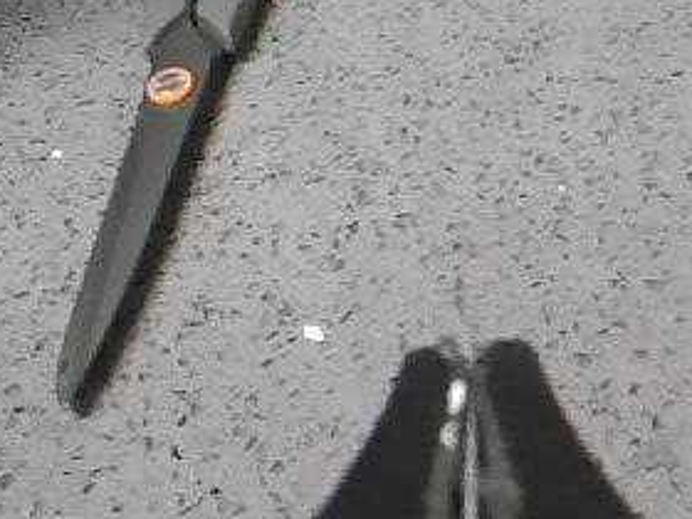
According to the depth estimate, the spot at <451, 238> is 25.0 centimeters from the camera.
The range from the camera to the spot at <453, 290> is 24.1 centimeters.
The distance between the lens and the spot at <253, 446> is 22.9 centimeters.
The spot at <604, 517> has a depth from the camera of 8.4 centimeters.
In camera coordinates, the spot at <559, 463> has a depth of 9.1 centimeters.
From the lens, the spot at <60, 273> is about 26.6 centimeters away.
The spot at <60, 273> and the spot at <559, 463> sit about 19.1 centimeters from each other.
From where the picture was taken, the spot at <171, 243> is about 26.5 centimeters away.
